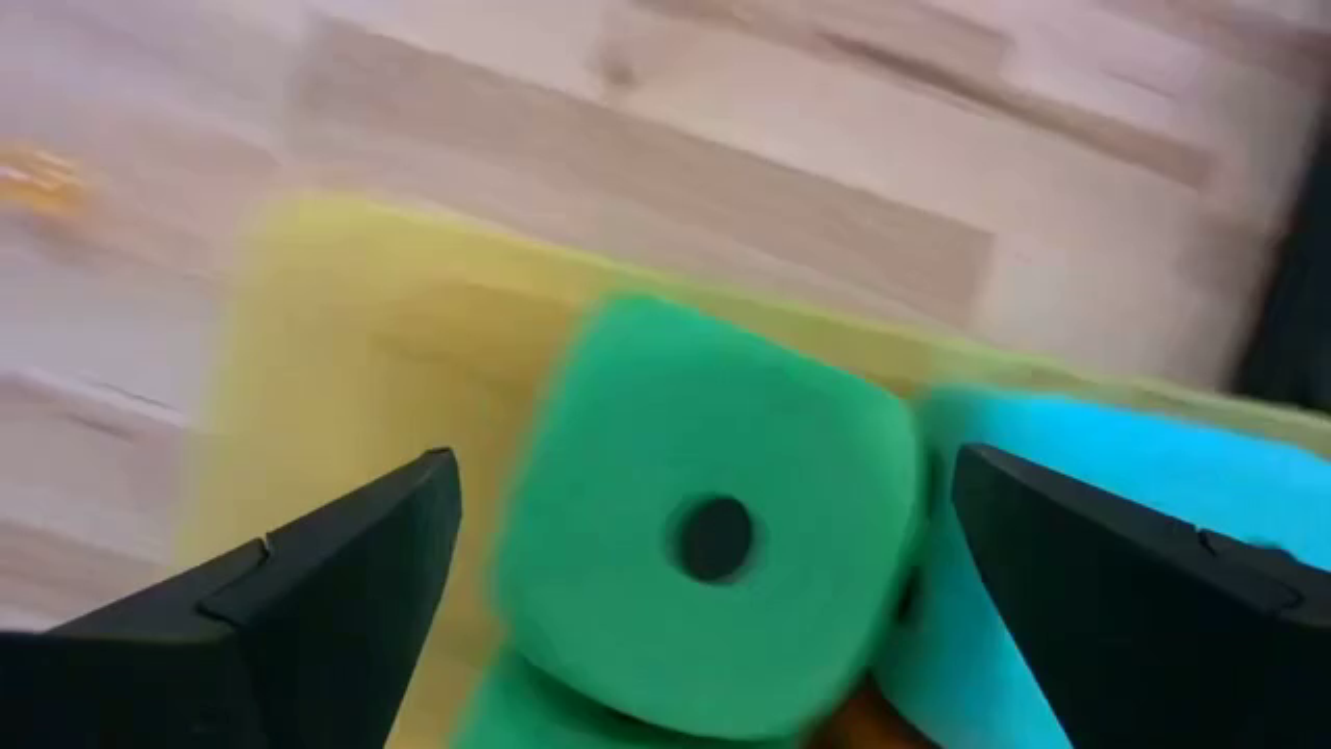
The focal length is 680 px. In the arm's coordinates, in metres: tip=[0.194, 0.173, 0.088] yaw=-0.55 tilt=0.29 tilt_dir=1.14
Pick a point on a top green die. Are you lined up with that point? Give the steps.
Top green die: pixel (708, 523)
Spot straight below the gripper: (722, 459)
Offset right in the image ~ -0.003 m
Offset up in the image ~ -0.012 m
Image right, in the arm's axes = (cos(yaw), sin(yaw)) = (cos(-0.55), sin(-0.55)) = (0.853, -0.523)
Image up, in the arm's axes = (-sin(yaw), cos(yaw)) = (0.523, 0.853)
Move = offset right * image right + offset up * image up = -0.003 * (0.853, -0.523) + (-0.012) * (0.523, 0.853) = (-0.009, -0.009) m
Target = tip + move = (0.194, 0.173) + (-0.009, -0.009) = (0.185, 0.164) m
Distance to move = sqrt((-0.009)**2 + (-0.009)**2) = 0.013 m
Lined up (within 0.02 m)? 0.013 < 0.02, so yes
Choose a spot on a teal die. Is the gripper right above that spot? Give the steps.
Teal die: pixel (1136, 454)
Spot straight below the gripper: (722, 459)
Offset right in the image ~ 0.081 m
Offset up in the image ~ 0.000 m
Image right, in the arm's axes = (cos(yaw), sin(yaw)) = (cos(-0.55), sin(-0.55)) = (0.853, -0.523)
Image up, in the arm's axes = (-sin(yaw), cos(yaw)) = (0.523, 0.853)
Move = offset right * image right + offset up * image up = 0.081 * (0.853, -0.523) + 0.000 * (0.523, 0.853) = (0.069, -0.042) m
Target = tip + move = (0.194, 0.173) + (0.069, -0.042) = (0.263, 0.131) m
Distance to move = sqrt(0.069**2 + (-0.042)**2) = 0.081 m
Lined up (within 0.02 m)? 0.081 >= 0.02, so no
